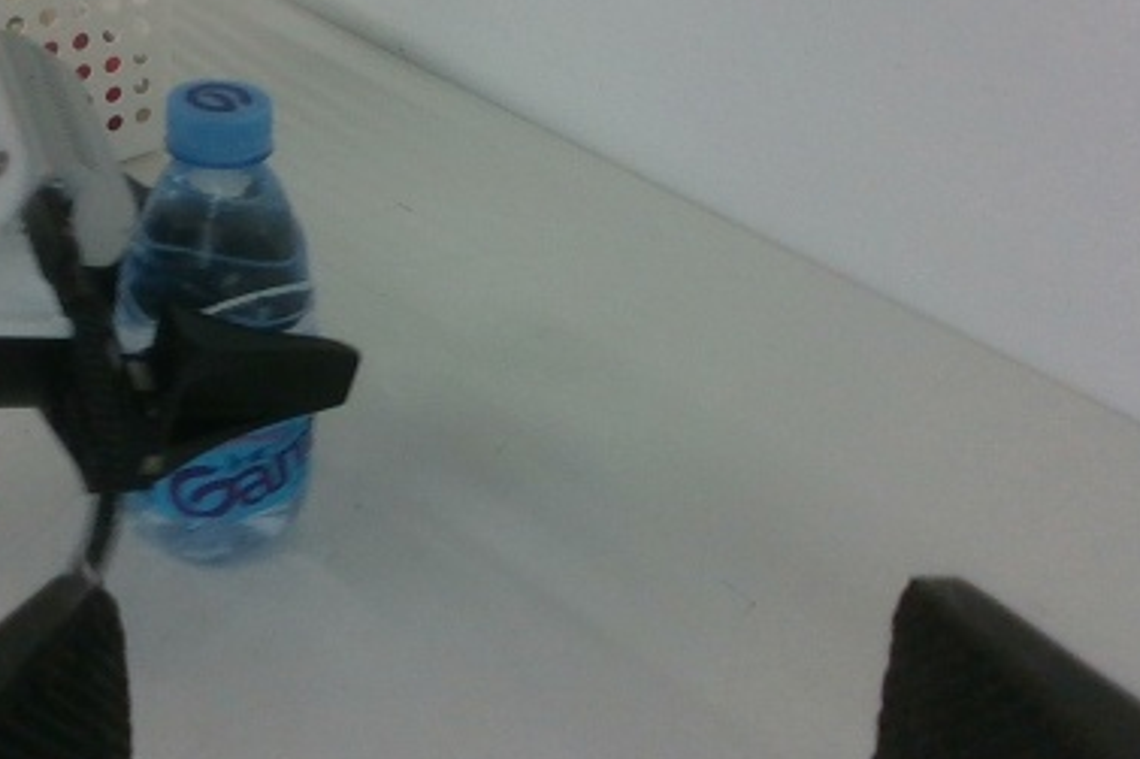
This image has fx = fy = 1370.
(1) Estimate the blue cap's real width, not how big it looks in the image. I need it in cm. Just the number.
Solution: 2.9
